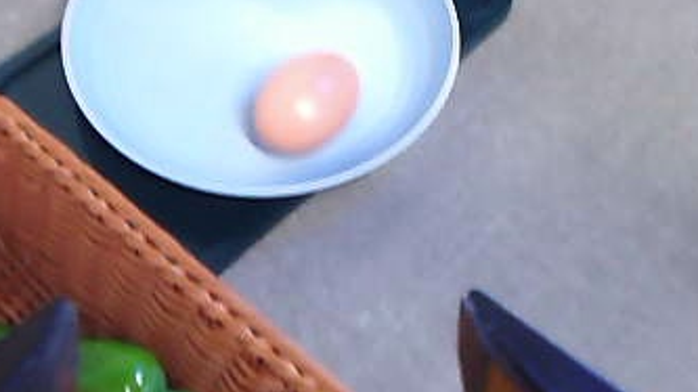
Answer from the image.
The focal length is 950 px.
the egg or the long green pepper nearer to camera the long green pepper
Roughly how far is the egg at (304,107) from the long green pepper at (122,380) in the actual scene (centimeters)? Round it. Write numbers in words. sixteen centimetres
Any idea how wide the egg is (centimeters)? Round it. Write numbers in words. five centimetres
